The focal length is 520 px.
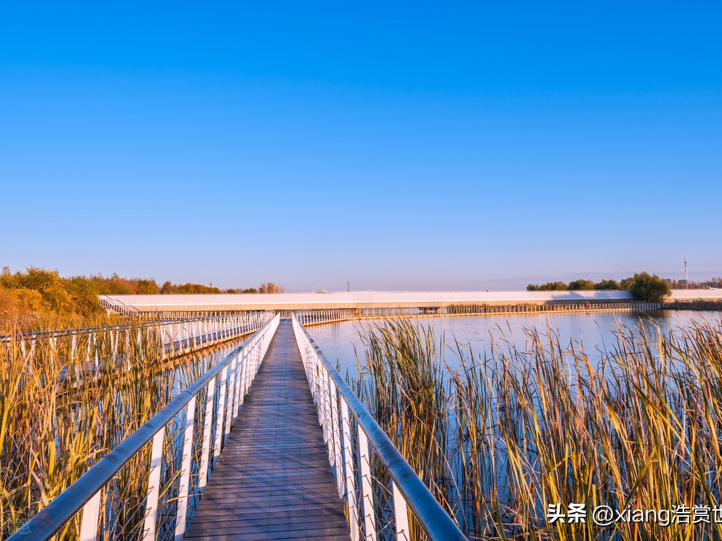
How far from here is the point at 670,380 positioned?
8.35 meters

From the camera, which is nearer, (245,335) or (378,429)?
(378,429)

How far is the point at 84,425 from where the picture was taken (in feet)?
11.4

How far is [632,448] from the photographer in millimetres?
3585

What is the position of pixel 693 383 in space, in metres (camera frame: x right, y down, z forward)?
(2.35, 0.80, 3.65)

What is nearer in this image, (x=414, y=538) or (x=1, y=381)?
(x=414, y=538)

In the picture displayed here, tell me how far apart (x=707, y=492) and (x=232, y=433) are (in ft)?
13.1

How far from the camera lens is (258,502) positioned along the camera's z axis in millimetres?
3196

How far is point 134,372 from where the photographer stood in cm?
545

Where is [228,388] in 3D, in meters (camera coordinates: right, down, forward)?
(-1.26, 1.12, 4.94)

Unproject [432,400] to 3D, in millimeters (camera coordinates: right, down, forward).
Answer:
(698, 1260, 5023)

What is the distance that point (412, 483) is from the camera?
4.10 ft

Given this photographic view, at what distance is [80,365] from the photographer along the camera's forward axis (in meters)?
5.25

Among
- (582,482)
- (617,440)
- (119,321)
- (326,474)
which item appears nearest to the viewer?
(582,482)

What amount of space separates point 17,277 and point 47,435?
3185cm

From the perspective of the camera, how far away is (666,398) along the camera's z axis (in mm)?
3849

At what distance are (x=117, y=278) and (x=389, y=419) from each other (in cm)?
7350

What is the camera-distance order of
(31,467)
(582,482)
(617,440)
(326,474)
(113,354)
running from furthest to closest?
1. (113,354)
2. (617,440)
3. (326,474)
4. (582,482)
5. (31,467)

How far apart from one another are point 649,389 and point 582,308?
165ft

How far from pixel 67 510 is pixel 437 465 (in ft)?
10.8

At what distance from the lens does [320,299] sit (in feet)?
143

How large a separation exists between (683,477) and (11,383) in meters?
4.51

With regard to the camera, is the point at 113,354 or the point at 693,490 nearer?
the point at 693,490
